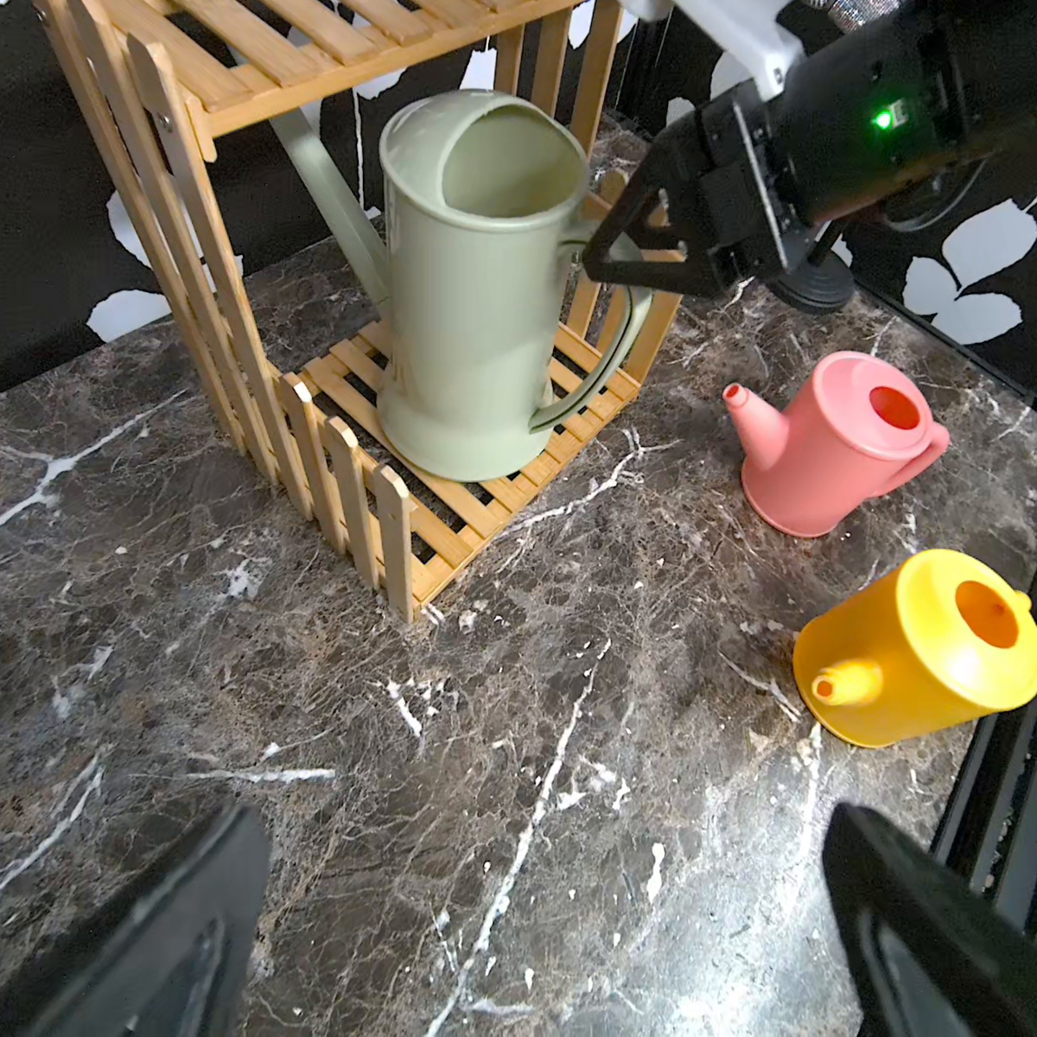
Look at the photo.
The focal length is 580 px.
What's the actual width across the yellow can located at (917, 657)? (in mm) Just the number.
98

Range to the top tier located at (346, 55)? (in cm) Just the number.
24

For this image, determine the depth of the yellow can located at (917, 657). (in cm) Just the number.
34

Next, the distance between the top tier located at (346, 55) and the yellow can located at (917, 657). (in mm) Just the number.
407

